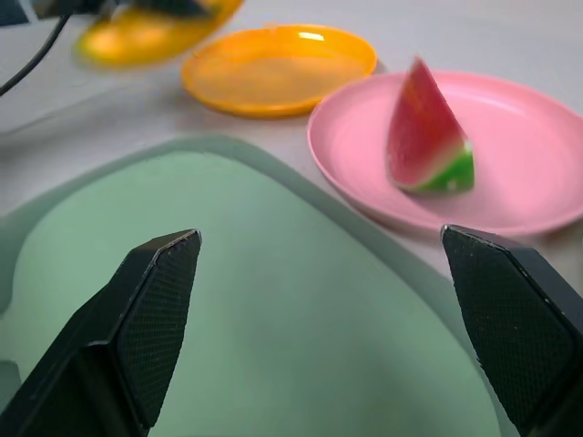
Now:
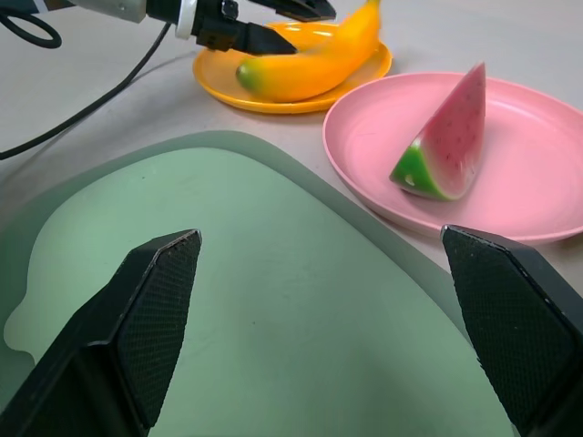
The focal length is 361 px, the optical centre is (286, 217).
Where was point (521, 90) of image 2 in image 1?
[504, 86]
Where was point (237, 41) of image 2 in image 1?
moved
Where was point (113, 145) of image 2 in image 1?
[99, 152]
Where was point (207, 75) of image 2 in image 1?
[192, 79]
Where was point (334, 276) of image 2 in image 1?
[322, 276]
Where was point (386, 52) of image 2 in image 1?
[371, 51]
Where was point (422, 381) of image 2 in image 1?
[411, 379]
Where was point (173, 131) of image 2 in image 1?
[159, 137]
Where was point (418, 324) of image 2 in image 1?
[406, 322]
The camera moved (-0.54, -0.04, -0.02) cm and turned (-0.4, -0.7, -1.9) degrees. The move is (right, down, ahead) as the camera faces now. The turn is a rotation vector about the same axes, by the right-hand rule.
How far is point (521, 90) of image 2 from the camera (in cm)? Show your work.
In image 1: (504, 86)
Lens distortion: small
Corrected for the turn = (504, 86) rotated by (0.4, 0.7, 1.9) degrees = (515, 90)
Shift in x = 515 − 521 = -6 px, too small to triangulate
Estimated depth ≈ 29.2 cm
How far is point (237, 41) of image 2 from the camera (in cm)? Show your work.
In image 1: it moved, so can't triangulate
Estimated depth ≈ 32.4 cm
